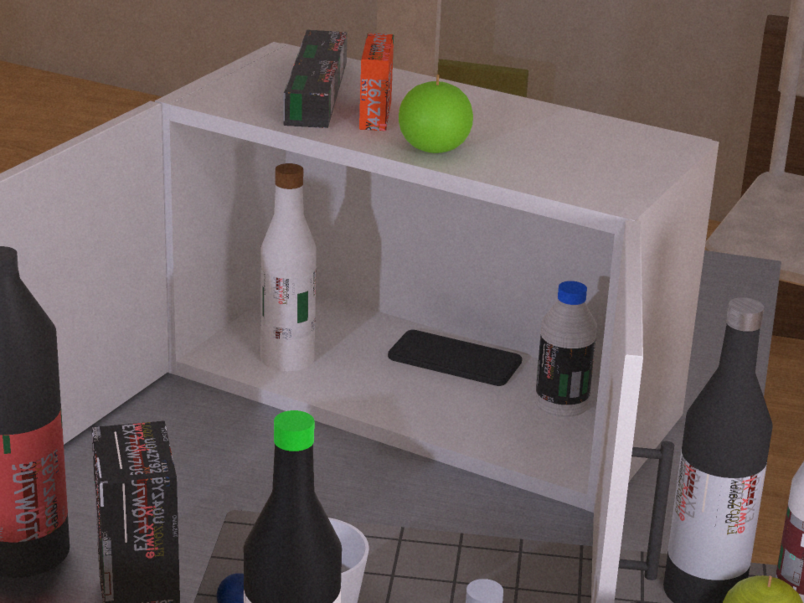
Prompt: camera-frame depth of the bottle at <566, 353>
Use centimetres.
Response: Approximately 180cm.

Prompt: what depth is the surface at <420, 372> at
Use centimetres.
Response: Approximately 191cm.

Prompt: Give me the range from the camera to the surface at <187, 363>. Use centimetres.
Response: Approximately 190cm.

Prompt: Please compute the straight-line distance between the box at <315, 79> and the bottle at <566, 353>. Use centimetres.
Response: Approximately 39cm.

